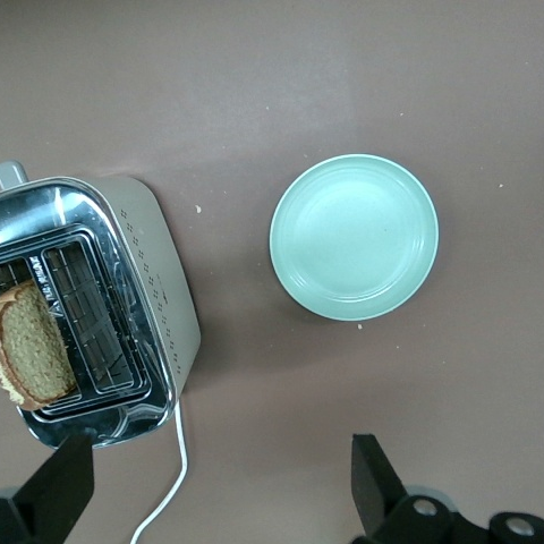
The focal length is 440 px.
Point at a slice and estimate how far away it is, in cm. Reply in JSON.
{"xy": [23, 345], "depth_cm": 36.8}
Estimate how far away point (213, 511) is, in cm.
64.0
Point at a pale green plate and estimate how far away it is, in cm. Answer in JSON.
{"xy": [355, 231], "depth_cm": 53.5}
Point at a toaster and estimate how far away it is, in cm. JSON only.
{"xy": [91, 240], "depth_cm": 36.7}
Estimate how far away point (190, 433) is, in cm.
61.2
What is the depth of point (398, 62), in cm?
49.6
